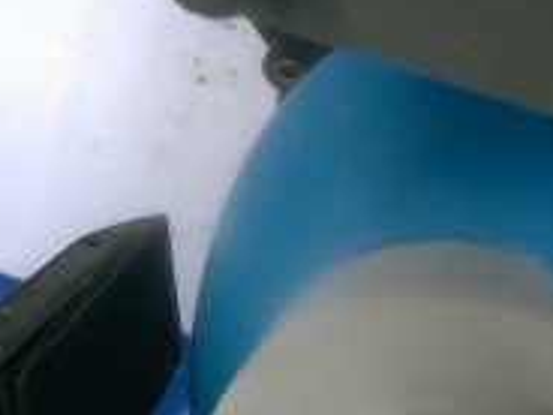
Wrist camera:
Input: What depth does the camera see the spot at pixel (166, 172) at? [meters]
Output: 0.375m
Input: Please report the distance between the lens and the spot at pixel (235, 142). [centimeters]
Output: 36.2cm
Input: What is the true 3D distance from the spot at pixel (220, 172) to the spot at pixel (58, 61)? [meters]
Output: 0.103m
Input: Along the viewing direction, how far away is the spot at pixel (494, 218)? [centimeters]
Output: 6.9cm
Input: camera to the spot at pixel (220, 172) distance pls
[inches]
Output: 14.5in
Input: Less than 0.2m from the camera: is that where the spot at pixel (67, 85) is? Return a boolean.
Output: False
